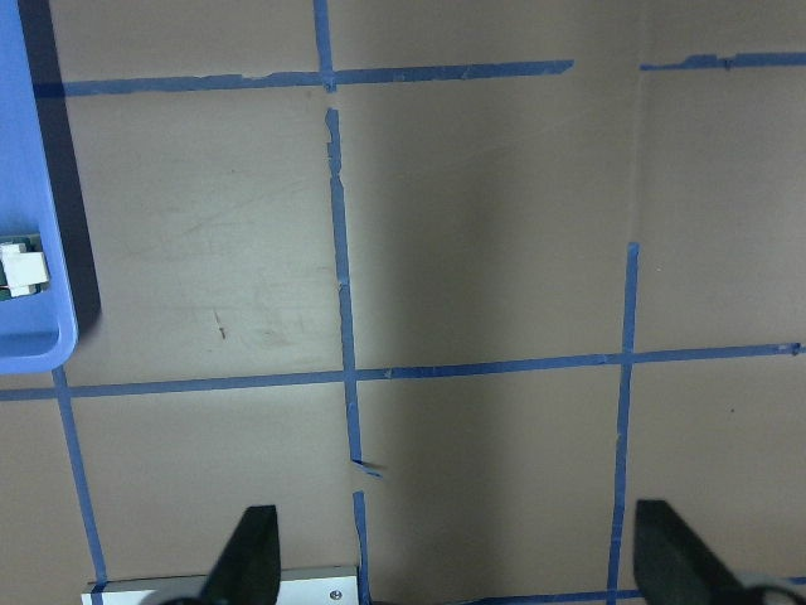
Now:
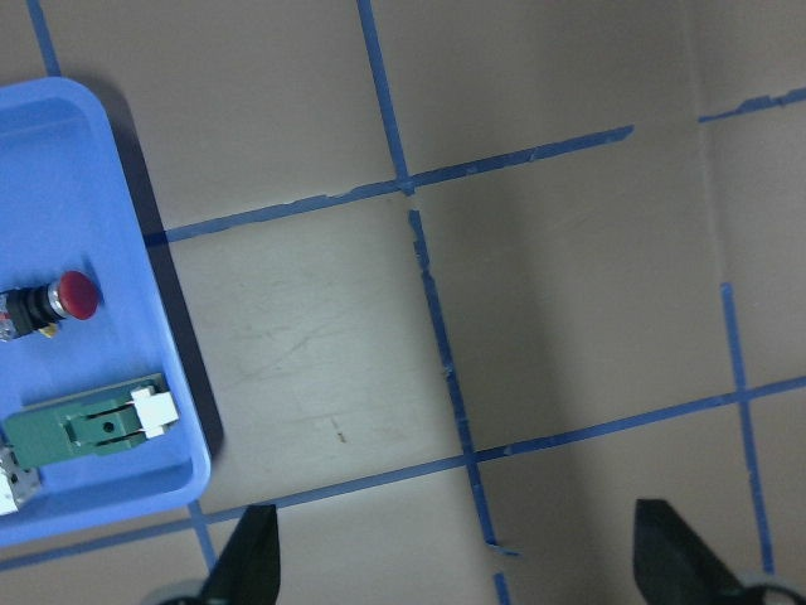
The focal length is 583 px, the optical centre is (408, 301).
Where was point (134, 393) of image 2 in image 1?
[3, 247]
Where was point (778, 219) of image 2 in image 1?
[694, 191]
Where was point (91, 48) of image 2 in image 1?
out of view
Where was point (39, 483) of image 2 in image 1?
out of view
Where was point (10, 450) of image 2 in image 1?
out of view
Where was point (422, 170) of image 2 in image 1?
[347, 67]
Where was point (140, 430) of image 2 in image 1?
[5, 286]
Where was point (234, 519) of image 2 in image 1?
[101, 397]
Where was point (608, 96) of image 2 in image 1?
[550, 28]
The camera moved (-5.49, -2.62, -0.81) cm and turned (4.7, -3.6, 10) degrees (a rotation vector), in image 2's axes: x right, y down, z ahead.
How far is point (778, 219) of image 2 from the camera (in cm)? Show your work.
In image 1: (694, 191)
Lens distortion: small
With the camera's turn undone = (694, 191) rotated by (-4.7, 3.6, -10) degrees = (716, 185)
Shift in x = 716 − 778 = -62 px
Pixels from centre = 716 − 408 = 308 px
Depth = (focal length × move right − pixels from centre × move ahead) / shift = (583 × (-5.49) − 308 × (-0.81)) / (-62) = (-3200.67 − (-249.48)) / (-62) = -2951.19 / (-62) = 47.6 cm
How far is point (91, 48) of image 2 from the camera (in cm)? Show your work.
In image 1: out of view, so can't triangulate
Depth by eye ≈ 42.8 cm
